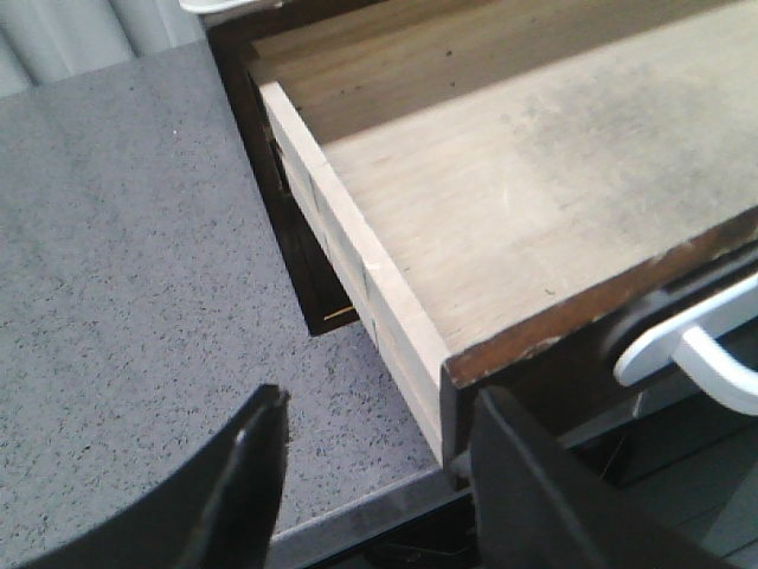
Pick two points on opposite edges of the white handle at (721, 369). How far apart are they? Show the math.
Real size ≈ 1.3 cm
Edge pixels: (704, 391), (732, 357)
Size in pixels = √((732 - 704)² + (391 - 357)²) = 44 px
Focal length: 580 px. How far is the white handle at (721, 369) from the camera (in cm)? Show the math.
Depth = focal length · real size / size in pixels = 580 · 1.3 / 44 = 17.1 cm
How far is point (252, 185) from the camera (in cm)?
51.7
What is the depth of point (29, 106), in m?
0.674
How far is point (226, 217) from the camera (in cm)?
49.1
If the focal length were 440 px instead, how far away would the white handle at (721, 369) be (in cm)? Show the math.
Depth = focal length · real size / size in pixels = 440 · 1.3 / 44 = 13.0 cm
